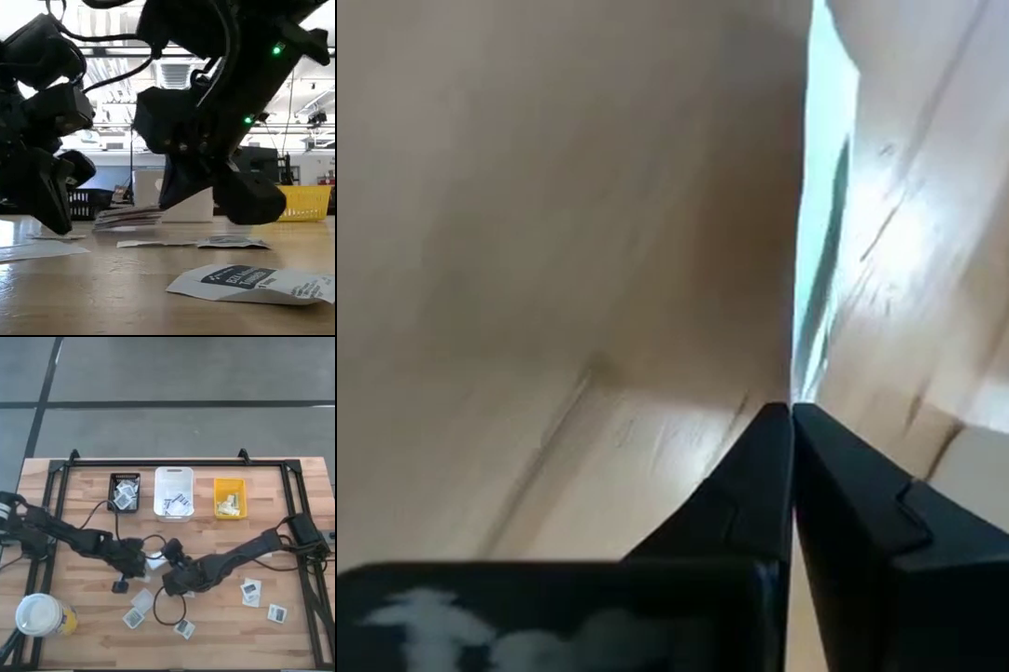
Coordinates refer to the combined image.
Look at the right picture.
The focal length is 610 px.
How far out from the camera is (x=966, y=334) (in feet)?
0.701

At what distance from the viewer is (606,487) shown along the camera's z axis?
0.395 feet

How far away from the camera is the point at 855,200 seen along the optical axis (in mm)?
149

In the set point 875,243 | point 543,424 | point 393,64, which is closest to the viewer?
point 393,64

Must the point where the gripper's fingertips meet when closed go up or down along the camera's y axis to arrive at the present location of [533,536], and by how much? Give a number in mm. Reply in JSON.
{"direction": "down", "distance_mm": 18}

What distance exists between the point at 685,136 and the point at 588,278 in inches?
1.24

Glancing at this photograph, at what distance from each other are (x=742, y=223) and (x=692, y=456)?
52 millimetres

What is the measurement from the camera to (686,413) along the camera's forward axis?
130 millimetres

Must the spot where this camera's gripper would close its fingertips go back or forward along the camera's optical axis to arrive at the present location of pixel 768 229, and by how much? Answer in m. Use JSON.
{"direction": "forward", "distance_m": 0.024}

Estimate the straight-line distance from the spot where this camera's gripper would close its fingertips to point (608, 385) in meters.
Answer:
0.037

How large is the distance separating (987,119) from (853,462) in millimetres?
157

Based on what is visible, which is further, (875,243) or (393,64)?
(875,243)

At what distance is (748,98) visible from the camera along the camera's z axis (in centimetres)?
11.8

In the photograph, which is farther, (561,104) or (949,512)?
(561,104)

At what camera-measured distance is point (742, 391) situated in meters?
0.139

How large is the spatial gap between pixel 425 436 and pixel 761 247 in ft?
0.245

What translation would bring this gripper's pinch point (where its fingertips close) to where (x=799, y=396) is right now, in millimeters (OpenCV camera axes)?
(7, -4, 38)

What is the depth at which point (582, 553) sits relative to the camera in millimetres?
121

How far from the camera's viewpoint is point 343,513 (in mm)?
91

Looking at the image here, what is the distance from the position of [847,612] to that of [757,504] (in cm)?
1.9

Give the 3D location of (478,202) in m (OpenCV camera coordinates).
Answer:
(-0.028, -0.019, 0.091)

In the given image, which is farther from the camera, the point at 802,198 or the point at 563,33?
the point at 802,198

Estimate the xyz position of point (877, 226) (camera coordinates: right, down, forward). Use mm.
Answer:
(55, -29, 158)

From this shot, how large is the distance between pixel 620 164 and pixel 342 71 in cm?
4.1

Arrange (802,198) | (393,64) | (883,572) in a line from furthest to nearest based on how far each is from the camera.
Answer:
(802,198)
(393,64)
(883,572)

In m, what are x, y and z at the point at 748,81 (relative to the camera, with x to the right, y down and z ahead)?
(0.015, -0.050, 0.117)

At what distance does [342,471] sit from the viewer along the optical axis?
8.9 centimetres
